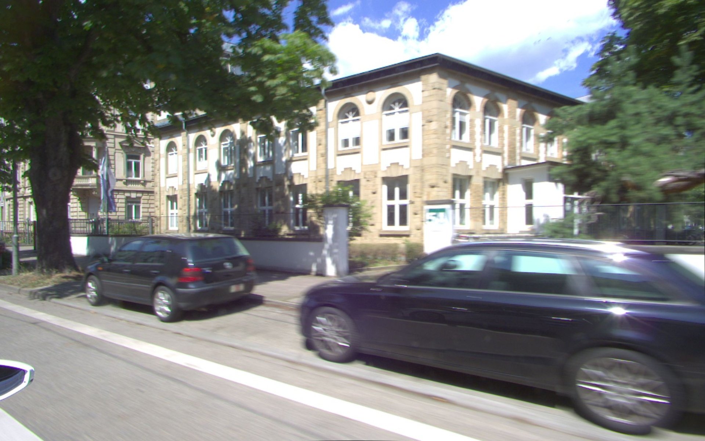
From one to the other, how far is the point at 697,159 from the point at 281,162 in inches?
641

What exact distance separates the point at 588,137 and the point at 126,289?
12085mm

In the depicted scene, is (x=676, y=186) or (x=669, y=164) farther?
(x=669, y=164)

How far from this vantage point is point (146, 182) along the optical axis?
32.9 meters

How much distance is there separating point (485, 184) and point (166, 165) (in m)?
20.8

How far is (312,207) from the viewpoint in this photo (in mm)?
10740

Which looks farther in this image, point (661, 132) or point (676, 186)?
point (661, 132)

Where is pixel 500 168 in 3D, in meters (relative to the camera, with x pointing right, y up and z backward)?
(6.92, 2.64, -16.89)

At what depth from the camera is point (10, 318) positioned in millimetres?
6396

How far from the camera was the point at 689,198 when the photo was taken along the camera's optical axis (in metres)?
8.91

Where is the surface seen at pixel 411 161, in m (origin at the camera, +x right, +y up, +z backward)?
(2.49, 2.66, -15.30)

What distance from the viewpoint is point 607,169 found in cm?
1029

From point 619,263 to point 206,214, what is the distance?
2374cm

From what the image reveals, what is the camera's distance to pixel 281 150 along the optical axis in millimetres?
19205

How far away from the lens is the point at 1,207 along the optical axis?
139 feet

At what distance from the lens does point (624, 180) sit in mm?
8085

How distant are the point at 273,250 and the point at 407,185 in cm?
740

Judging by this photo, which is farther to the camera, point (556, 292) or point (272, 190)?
point (272, 190)

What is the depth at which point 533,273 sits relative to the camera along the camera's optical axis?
10.6 ft

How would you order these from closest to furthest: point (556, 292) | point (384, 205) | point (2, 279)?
1. point (556, 292)
2. point (2, 279)
3. point (384, 205)

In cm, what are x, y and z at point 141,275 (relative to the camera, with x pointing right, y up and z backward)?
(-382, -84, -654)

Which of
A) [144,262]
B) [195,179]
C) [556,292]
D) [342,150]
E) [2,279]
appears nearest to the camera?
[556,292]

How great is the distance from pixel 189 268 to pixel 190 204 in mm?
19151
